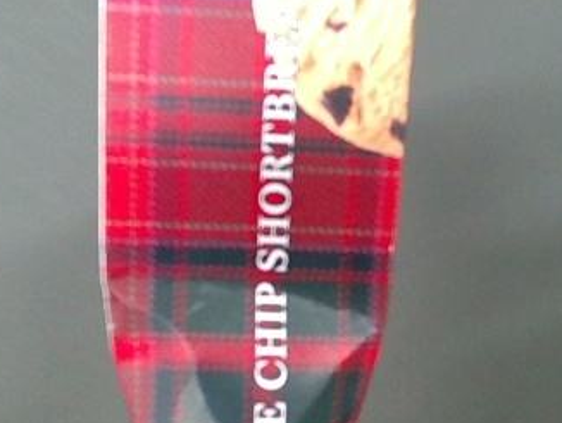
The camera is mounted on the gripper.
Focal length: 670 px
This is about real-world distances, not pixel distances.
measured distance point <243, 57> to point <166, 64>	0.009 m
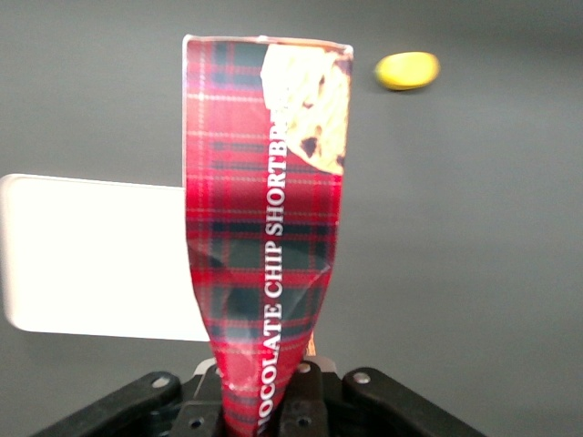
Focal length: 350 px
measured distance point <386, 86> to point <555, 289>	0.457 m
